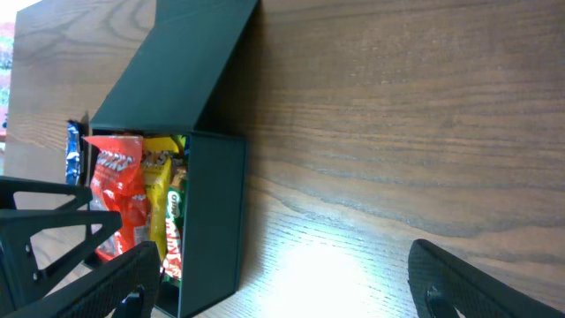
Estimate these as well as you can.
Find the depth of the spot at 406,199. I need it in millimeters. -> I'd say 236 mm.
Tell me the distance from the camera to the spot at 252,98. I need it in millimeters. -> I'd say 327 mm.
Quick check: how far is the spot at 494,81 from the spot at 252,98 (millimeters)? -> 223 mm
is the spot at 191,52 more distant from the lens than the spot at 494,81
True or false? -> True.
